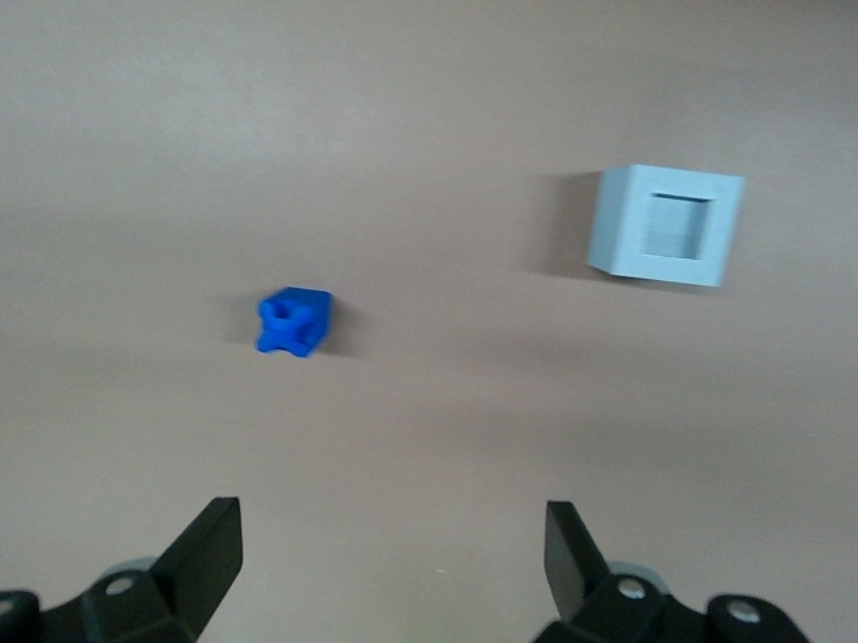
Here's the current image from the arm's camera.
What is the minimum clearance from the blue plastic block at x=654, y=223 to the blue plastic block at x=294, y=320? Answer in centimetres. About 25 centimetres
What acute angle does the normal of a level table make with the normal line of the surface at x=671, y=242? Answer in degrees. About 4 degrees
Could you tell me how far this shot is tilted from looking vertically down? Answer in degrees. About 12 degrees
